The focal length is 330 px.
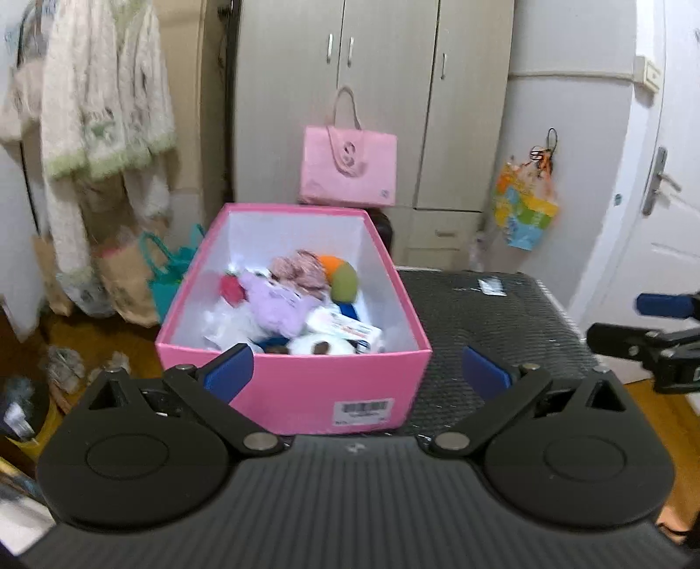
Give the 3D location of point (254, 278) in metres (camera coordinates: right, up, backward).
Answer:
(-0.118, -0.011, -0.375)

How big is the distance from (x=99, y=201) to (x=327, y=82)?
106.2 cm

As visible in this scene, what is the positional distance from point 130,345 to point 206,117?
99.5 centimetres

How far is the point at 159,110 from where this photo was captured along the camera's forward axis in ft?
2.912

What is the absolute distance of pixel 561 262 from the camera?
90.4 centimetres

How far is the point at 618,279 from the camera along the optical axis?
2.651 feet

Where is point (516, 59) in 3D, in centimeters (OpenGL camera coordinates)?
(69.3, 89.9, -105.9)

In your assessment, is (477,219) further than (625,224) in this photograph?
Yes

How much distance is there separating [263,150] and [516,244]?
0.943 m

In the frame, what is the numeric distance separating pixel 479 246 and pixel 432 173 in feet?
1.307

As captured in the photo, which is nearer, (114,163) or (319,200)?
(114,163)

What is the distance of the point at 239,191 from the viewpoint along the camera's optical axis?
114.1 centimetres

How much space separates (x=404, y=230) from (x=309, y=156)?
53.8cm

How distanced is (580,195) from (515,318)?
62.9 centimetres

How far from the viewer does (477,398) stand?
0.330 metres

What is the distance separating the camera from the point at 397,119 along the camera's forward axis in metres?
1.119

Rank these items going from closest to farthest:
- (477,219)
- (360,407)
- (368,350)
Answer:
(360,407), (368,350), (477,219)

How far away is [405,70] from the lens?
3.359ft

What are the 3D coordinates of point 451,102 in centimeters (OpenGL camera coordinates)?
(37.8, 64.8, -111.7)

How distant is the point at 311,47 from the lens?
927 mm

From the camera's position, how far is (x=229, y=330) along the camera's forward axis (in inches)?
12.40

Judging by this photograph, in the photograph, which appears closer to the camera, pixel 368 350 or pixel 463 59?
pixel 368 350

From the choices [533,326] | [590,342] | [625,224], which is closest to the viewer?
[590,342]
